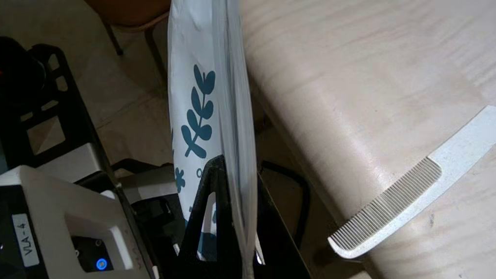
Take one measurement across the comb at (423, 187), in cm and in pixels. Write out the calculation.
True size ≈ 2.9 cm
Edges: (409, 169), (434, 200)
Size in pixels = √((434 − 409)² + (200 − 169)²) = 40 px
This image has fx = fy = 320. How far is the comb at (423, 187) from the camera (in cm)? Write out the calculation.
Distance = focal length × true size / size in pixels = 320 × 2.9 / 40 = 23.2 cm
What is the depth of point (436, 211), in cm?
23.5
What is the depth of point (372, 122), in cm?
26.0
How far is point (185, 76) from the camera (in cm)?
13.8
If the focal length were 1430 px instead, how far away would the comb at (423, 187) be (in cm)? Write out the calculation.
Distance = focal length × true size / size in pixels = 1430 × 2.9 / 40 = 103.7 cm
